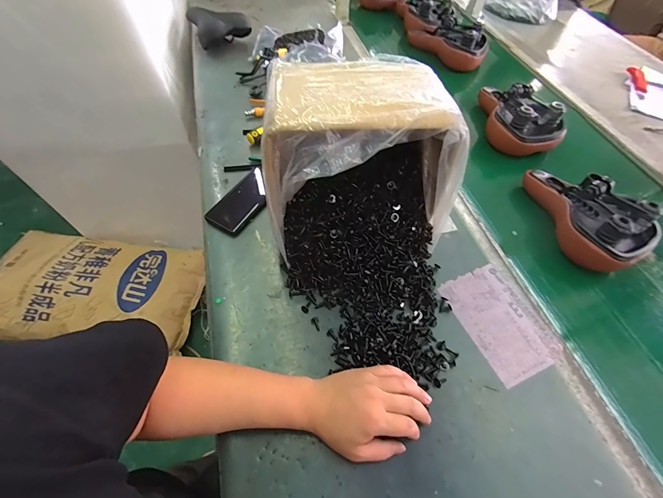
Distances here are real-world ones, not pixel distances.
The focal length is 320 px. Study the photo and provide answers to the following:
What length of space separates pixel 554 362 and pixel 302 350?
1.262ft

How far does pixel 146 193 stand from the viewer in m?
1.32

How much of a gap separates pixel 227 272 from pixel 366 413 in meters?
0.33

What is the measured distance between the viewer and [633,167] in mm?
831

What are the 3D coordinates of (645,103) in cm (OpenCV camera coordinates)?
(93.4, -43.2, 95.6)

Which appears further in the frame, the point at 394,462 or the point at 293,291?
the point at 293,291

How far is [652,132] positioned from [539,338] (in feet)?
2.59

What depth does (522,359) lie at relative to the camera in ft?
1.61

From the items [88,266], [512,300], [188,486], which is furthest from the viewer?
[88,266]

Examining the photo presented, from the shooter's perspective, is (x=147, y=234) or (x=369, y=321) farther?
(x=147, y=234)

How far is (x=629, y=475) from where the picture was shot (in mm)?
415

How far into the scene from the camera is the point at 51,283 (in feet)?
3.50

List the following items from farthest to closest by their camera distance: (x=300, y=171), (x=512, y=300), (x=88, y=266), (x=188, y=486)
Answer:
(x=88, y=266) > (x=512, y=300) > (x=188, y=486) > (x=300, y=171)

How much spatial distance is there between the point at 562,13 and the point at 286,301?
5.550ft

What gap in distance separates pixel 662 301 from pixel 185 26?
146.5cm

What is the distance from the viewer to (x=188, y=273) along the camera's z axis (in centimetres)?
116.0

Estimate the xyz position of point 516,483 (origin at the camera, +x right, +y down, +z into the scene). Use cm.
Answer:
(23.1, 29.2, 40.1)

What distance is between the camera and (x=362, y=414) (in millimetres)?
385

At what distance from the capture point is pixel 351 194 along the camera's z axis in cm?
53.2

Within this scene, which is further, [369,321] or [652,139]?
[652,139]

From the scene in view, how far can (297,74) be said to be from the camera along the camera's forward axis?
1.447 feet

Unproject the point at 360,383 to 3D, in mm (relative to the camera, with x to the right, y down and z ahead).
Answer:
(37, 171, 411)

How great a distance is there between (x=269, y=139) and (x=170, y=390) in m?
0.31
